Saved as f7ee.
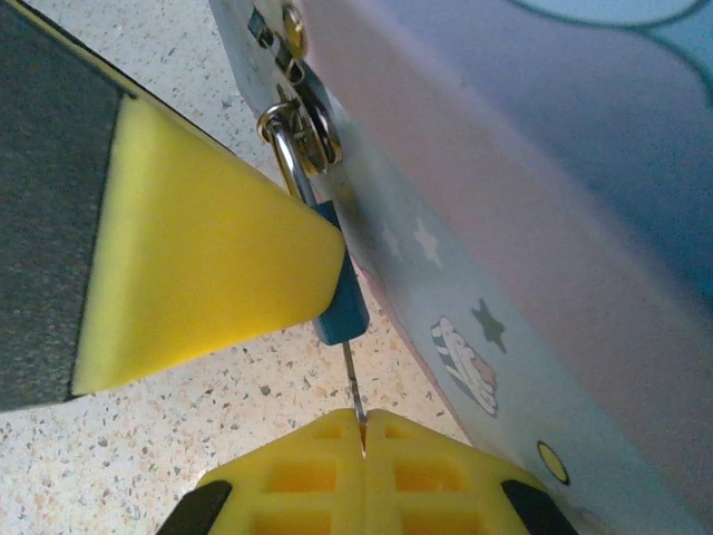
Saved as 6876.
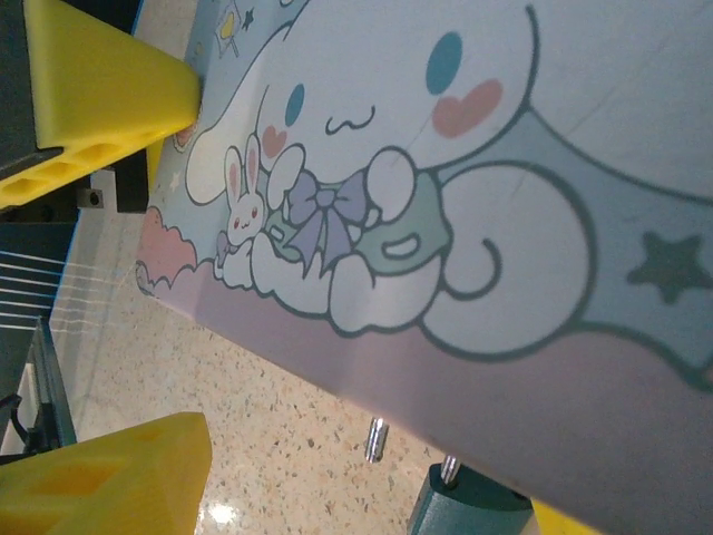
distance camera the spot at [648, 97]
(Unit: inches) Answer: Close to 1.4 inches.
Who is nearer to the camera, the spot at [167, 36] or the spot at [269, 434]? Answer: The spot at [269, 434] is nearer the lens.
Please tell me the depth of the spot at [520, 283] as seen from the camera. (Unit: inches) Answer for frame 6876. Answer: Roughly 1.5 inches.
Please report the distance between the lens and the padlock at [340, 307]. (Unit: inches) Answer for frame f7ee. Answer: 3.1 inches, roughly.
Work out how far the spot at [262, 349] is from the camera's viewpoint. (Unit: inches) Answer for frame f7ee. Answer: It's about 6.1 inches away.
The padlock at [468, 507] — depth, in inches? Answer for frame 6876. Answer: It's roughly 3.8 inches from the lens.
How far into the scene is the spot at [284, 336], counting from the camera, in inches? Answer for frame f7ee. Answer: The spot at [284, 336] sits about 6.1 inches away.
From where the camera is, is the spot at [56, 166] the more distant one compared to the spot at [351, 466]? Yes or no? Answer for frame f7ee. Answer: no
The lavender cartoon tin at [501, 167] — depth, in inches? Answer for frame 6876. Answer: 1.7 inches from the camera.
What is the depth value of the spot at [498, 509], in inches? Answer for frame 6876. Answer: 3.8 inches from the camera.
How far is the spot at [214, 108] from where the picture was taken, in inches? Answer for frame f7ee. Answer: About 8.3 inches.
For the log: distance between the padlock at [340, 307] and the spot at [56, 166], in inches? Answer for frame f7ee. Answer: My estimate is 1.8 inches.
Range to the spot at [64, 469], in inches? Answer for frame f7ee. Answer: Depth: 6.5 inches.
